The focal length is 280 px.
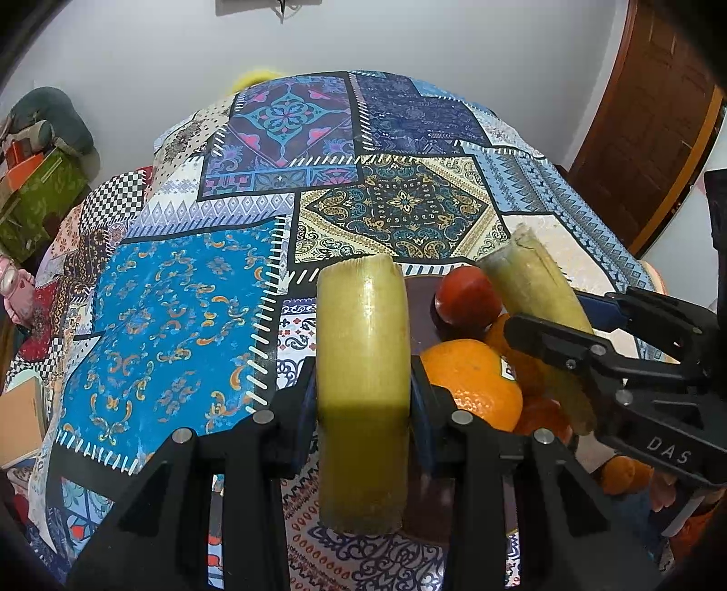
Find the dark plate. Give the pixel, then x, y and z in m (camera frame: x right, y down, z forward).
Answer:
[420, 291], at (0.041, -0.001, 0.204)

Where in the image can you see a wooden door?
(645, 118)

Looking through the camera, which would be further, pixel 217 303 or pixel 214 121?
pixel 214 121

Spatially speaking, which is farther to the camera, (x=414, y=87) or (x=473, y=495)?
(x=414, y=87)

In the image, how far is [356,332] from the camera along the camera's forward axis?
94 mm

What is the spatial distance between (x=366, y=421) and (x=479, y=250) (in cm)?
23.3

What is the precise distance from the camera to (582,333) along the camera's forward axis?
0.088 meters

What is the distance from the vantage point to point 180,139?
0.360 meters

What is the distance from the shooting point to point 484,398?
11.5cm

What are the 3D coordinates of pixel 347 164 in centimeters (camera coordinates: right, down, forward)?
(-2.1, -16.0, 32.1)

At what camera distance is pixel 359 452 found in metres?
0.083

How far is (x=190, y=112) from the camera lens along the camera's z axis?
2.741 ft

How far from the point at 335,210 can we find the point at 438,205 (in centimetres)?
11.2

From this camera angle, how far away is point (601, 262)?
236 mm

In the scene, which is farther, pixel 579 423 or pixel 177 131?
pixel 177 131

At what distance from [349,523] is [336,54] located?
4.350 ft

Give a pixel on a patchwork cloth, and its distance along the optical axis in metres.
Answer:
[191,309], 0.192 metres

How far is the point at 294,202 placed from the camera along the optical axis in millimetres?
292

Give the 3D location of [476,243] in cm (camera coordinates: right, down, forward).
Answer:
(11.7, -5.1, 27.2)

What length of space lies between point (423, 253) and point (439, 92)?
0.405 m

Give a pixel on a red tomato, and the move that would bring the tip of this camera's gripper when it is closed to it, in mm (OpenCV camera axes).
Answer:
(468,298), offset (68, -31, 44)
